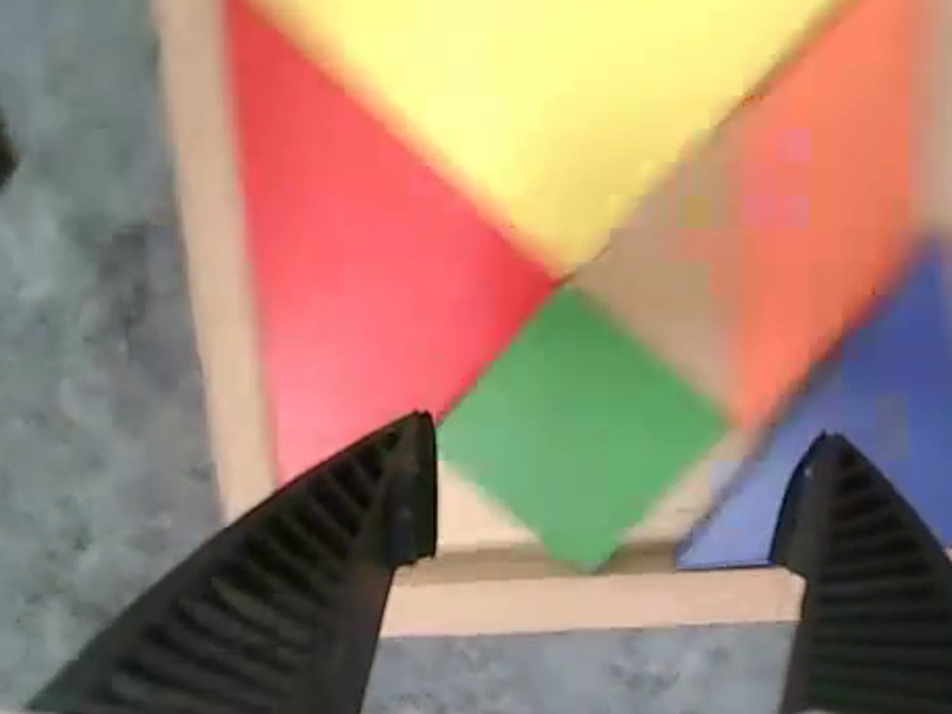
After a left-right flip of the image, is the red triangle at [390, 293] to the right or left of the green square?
right
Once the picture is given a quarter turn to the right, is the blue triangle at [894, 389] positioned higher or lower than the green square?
lower
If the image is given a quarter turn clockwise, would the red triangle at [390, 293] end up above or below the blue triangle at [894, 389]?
above
